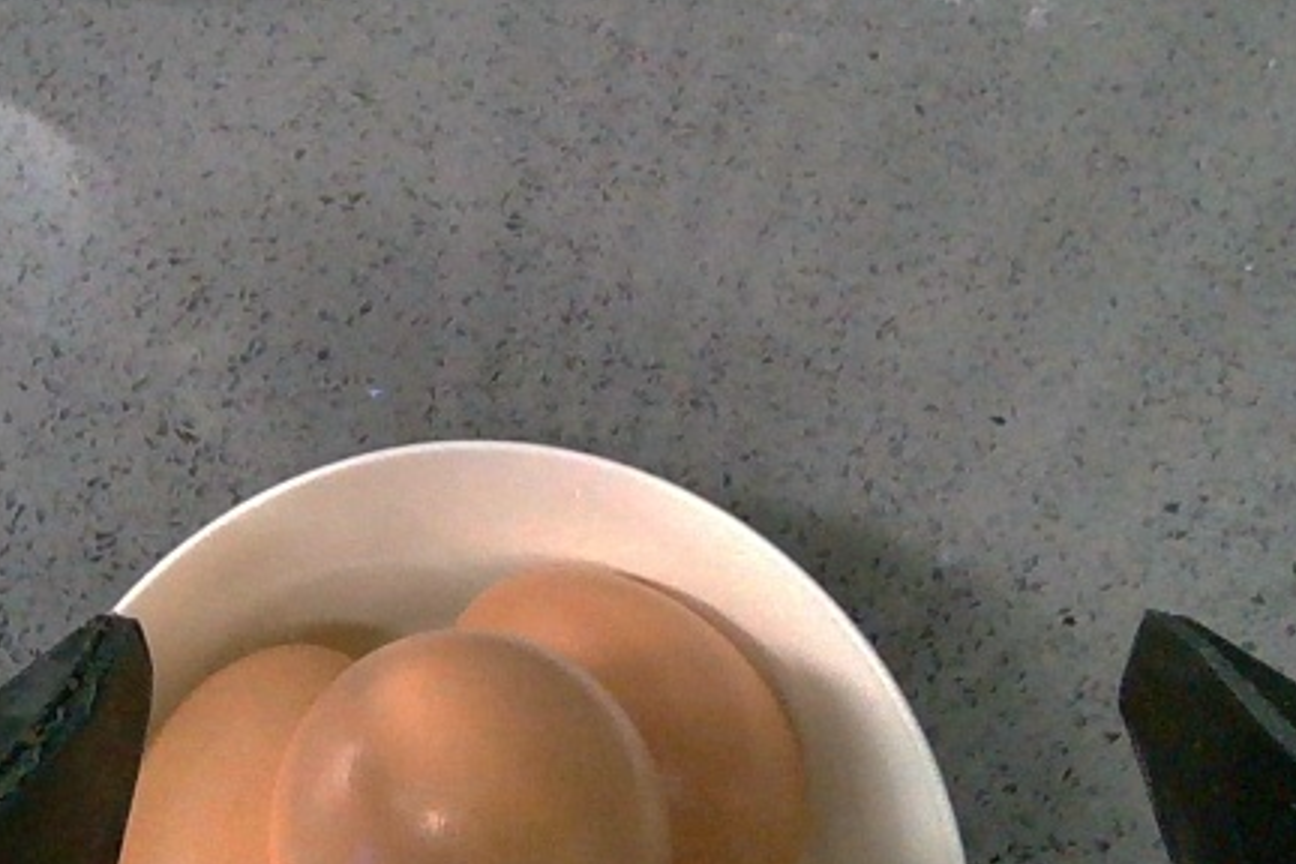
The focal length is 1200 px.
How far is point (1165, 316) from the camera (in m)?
0.260
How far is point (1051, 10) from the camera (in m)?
0.318
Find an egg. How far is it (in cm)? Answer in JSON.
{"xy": [472, 820], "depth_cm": 11.1}
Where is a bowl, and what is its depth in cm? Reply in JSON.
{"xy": [406, 532], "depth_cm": 17.6}
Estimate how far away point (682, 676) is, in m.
0.162
